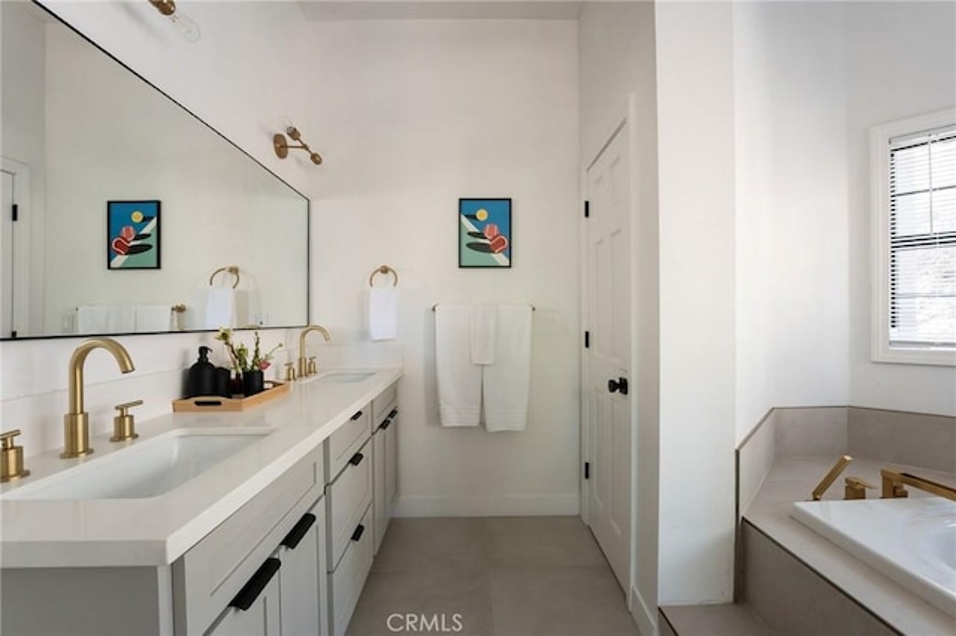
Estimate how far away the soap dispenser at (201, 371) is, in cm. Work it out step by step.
Edges: (202, 345), (198, 397)
True size ≈ 18.2 cm
Size in the image = √((202 − 198)² + (397 − 345)²) = 52 px
Focal length ≈ 380 px
Depth = focal length × true size ÷ size in the image = 380 × 18.2 ÷ 52 = 133.0 cm
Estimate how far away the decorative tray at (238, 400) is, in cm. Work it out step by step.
Edges: (173, 410), (289, 388)
True size ≈ 40.1 cm
Size in the image = √((289 − 173)² + (410 − 388)²) = 118 px
Depth = focal length × true size ÷ size in the image = 380 × 40.1 ÷ 118 = 129.1 cm
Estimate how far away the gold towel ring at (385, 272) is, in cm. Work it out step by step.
Edges: (368, 277), (398, 277)
True size ≈ 17.9 cm
Size in the image = 398 − 368 = 30 px
Depth = focal length × true size ÷ size in the image = 380 × 17.9 ÷ 30 = 226.7 cm
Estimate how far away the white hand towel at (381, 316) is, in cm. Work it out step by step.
Edges: (383, 286), (383, 340)
True size ≈ 31.3 cm
Size in the image = 340 − 286 = 54 px
Depth = focal length × true size ÷ size in the image = 380 × 31.3 ÷ 54 = 220.3 cm
